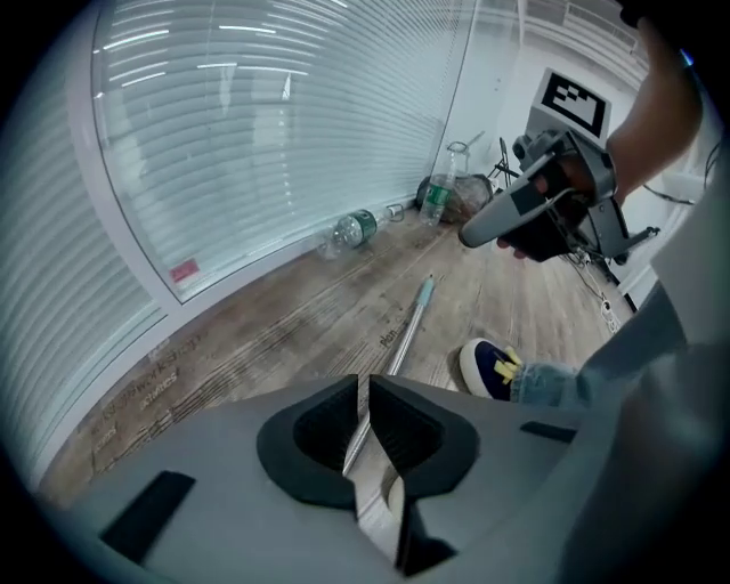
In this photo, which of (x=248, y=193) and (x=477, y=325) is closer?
(x=248, y=193)

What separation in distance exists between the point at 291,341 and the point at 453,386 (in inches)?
11.41

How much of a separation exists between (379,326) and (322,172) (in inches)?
15.01

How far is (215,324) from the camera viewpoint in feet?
0.855

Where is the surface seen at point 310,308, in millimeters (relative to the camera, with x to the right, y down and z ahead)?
(-107, 32, 323)

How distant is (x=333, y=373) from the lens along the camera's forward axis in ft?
0.814

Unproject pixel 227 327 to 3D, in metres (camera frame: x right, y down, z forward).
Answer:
(-0.254, 0.066, 0.263)

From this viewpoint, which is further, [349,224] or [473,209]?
[473,209]

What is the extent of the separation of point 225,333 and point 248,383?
10.8 cm

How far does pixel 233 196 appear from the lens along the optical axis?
0.807 ft

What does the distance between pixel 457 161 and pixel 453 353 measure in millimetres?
672

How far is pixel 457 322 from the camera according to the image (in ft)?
1.159

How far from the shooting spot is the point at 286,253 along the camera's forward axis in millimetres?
393

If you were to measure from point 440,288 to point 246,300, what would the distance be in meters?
0.448

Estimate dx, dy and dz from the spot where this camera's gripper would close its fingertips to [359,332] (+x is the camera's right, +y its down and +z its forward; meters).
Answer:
(-0.019, 0.020, 0.195)

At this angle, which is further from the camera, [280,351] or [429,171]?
[429,171]

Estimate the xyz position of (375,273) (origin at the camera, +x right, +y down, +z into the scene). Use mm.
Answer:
(24, -46, 419)

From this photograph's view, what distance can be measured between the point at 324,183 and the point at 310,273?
0.768 ft

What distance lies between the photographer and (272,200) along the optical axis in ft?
1.028

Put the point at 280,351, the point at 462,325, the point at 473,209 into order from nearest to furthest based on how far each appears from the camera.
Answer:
the point at 280,351
the point at 462,325
the point at 473,209

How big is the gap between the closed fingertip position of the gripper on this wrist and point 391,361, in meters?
0.181

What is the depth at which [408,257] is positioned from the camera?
0.490 m

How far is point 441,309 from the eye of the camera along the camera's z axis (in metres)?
0.371

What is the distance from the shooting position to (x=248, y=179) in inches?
9.80

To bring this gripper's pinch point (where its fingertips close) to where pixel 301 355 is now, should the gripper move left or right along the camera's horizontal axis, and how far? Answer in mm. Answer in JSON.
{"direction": "left", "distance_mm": 112}

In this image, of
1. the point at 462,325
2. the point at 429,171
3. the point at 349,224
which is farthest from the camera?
the point at 429,171

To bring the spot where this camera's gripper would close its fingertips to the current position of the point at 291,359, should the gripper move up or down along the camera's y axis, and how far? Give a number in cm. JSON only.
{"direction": "down", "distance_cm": 5.5}
